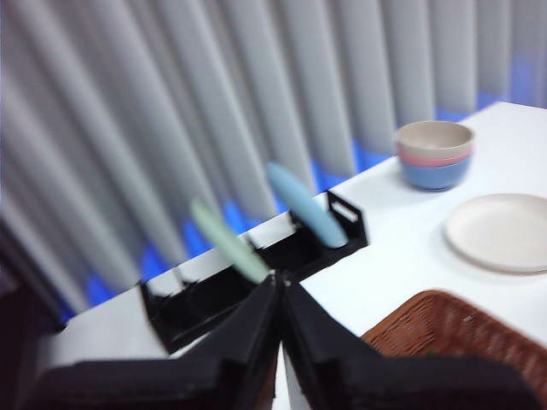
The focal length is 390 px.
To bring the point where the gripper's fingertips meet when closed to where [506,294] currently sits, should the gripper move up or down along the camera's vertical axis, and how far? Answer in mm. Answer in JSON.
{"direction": "down", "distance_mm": 103}

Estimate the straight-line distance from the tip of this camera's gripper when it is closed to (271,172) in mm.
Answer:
527

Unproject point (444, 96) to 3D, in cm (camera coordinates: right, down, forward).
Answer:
(43.2, -28.7, 102.9)

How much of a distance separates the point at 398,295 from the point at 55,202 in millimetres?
602

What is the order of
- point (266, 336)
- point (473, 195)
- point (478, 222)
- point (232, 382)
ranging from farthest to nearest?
point (473, 195)
point (478, 222)
point (266, 336)
point (232, 382)

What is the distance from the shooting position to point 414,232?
2.404 feet

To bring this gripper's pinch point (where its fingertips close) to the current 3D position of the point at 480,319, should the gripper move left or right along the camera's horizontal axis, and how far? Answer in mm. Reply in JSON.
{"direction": "right", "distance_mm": 240}

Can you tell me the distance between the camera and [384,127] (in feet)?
3.108

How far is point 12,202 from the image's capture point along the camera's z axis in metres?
0.645

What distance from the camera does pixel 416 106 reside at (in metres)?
0.967

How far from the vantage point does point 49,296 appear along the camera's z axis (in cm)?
72.9

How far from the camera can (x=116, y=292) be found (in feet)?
2.630

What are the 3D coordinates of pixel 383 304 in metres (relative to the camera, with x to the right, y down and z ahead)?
(0.161, 0.155, 0.607)

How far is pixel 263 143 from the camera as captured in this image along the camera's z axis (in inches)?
33.40

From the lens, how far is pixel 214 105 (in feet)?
2.453

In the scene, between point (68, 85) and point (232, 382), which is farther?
point (68, 85)

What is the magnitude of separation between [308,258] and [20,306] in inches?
19.33

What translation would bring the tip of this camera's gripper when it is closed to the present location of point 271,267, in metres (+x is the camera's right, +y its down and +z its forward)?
(-0.016, 0.088, 0.582)

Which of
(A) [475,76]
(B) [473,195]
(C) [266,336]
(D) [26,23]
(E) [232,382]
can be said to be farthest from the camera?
(A) [475,76]

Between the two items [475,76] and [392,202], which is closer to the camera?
[392,202]

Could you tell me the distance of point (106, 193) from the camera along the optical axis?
2.416 feet

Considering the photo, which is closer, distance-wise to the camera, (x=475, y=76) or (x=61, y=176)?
(x=61, y=176)

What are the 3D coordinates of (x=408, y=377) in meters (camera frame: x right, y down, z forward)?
(0.018, 0.024, 0.054)

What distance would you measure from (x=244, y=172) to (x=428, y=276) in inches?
16.46

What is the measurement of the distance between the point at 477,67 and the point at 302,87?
1.770ft

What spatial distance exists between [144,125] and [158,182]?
115 mm

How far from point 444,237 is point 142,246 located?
23.42 inches
